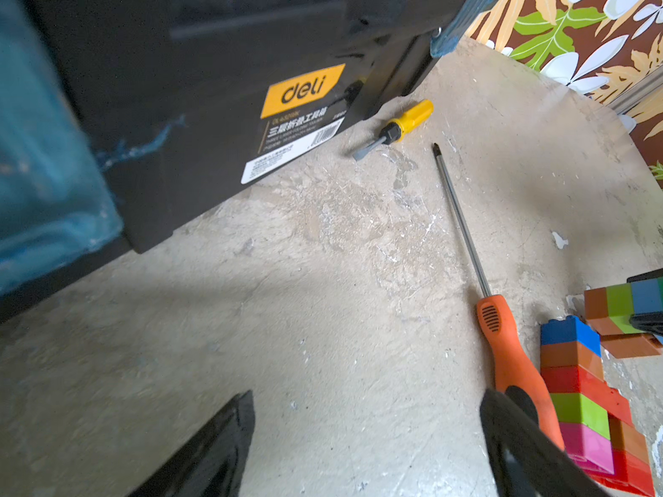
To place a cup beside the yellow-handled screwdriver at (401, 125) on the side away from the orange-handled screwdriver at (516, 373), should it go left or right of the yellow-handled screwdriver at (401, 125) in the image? Left
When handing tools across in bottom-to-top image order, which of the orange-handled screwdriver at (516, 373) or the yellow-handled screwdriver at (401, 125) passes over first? The orange-handled screwdriver
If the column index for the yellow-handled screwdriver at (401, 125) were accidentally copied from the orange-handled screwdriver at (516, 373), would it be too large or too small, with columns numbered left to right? Too large
